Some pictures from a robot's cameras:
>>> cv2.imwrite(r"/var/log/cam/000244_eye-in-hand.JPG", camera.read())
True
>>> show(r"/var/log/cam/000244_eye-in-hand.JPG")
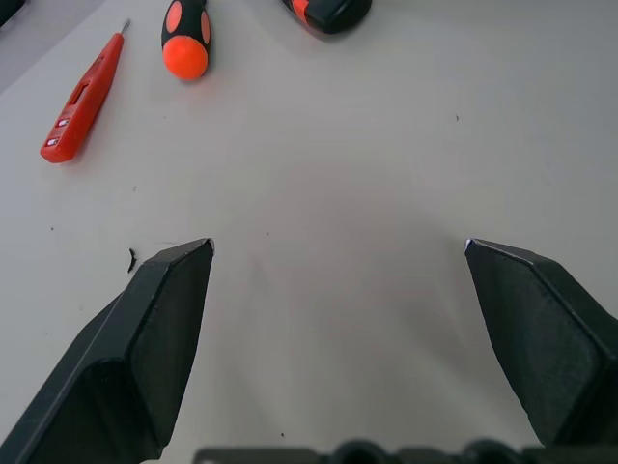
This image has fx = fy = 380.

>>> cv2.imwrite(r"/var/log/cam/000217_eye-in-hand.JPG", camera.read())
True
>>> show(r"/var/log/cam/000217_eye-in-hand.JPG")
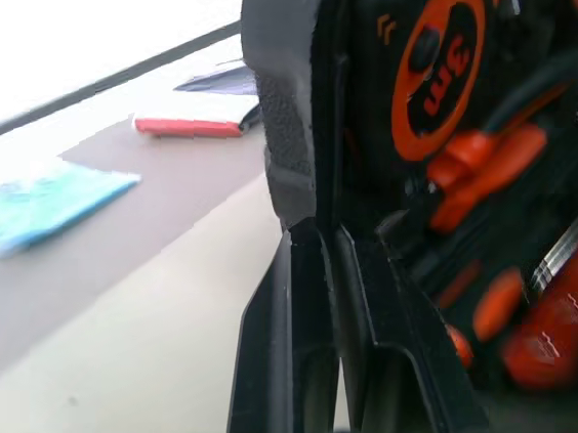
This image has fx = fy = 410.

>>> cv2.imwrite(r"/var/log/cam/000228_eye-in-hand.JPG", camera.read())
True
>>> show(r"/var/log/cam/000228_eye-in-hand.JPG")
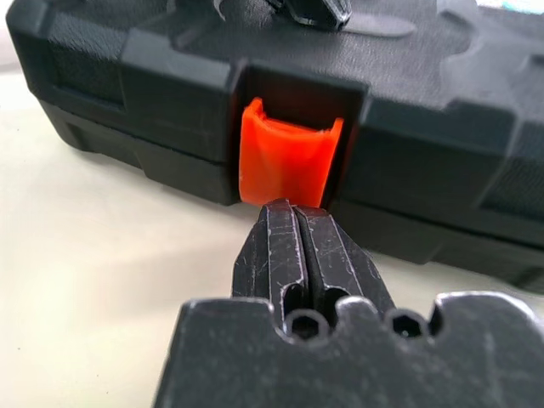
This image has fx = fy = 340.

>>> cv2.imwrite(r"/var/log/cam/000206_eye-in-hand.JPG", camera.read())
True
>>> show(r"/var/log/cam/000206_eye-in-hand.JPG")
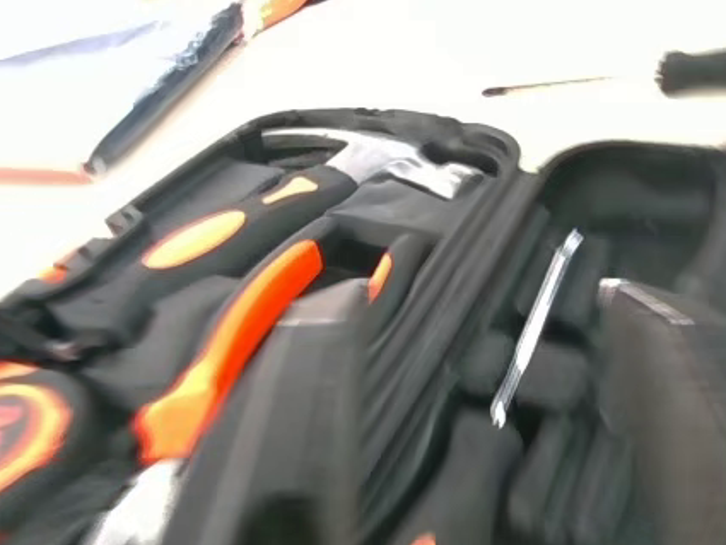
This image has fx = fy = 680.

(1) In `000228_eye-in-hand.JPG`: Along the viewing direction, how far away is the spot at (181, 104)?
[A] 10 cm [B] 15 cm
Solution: A
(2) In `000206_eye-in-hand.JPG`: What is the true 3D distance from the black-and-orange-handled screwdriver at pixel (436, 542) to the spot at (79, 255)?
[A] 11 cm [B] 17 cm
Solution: B
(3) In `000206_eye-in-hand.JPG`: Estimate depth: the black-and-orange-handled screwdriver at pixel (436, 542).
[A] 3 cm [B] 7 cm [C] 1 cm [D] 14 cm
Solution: D
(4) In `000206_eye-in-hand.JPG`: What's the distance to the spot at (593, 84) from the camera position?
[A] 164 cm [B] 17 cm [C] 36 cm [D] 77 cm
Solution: C
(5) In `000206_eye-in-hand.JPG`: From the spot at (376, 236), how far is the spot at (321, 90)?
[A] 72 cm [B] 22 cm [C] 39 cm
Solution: B
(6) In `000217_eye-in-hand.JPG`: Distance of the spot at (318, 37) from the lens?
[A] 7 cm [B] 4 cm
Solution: A
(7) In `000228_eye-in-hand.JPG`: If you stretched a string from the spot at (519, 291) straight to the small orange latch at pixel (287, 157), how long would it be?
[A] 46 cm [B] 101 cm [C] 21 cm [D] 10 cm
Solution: D
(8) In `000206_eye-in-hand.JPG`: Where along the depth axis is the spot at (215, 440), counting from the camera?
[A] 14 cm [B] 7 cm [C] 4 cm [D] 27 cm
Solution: B
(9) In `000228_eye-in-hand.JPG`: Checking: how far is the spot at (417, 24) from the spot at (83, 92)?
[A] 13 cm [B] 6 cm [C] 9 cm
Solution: A
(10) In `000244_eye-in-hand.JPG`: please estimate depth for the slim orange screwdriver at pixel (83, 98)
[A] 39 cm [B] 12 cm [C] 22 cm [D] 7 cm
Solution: C
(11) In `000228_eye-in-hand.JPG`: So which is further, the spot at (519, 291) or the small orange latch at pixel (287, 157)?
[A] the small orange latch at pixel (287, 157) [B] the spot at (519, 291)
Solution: B
